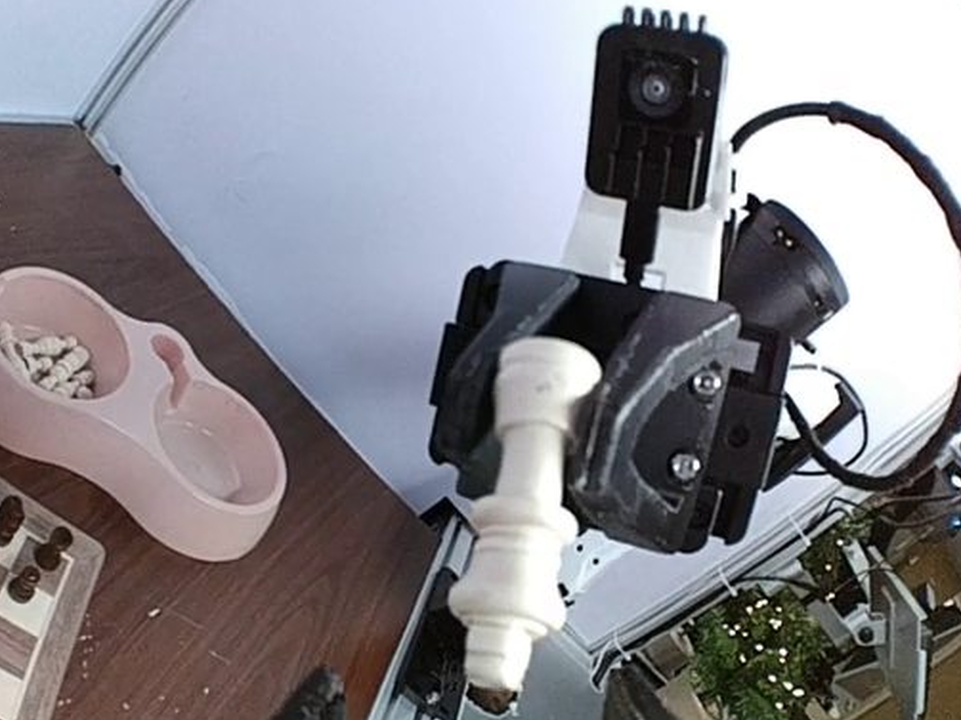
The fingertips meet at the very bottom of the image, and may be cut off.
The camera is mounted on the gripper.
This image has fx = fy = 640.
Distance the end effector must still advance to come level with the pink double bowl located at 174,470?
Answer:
In the pointing direction, the distance still to close between the jaws and the pink double bowl is 289 mm.
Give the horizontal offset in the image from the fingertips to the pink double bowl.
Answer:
Measured left/right from the fingertips, the pink double bowl sits 215 mm left.
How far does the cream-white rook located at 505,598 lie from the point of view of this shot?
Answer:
The depth at the cream-white rook located at 505,598 is 82 mm.
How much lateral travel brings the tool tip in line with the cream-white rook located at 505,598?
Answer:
Laterally, the cream-white rook located at 505,598 lies away from the gripper tips by 4 mm right.
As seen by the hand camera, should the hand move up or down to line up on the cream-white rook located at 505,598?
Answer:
Judging by the wrist camera, the tool tip reaches alignment with the cream-white rook located at 505,598 by moving up.
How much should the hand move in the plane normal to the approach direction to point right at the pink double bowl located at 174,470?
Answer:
To center the pink double bowl located at 174,470 on the tool axis, the gripper moves 215 mm left and 156 mm down.
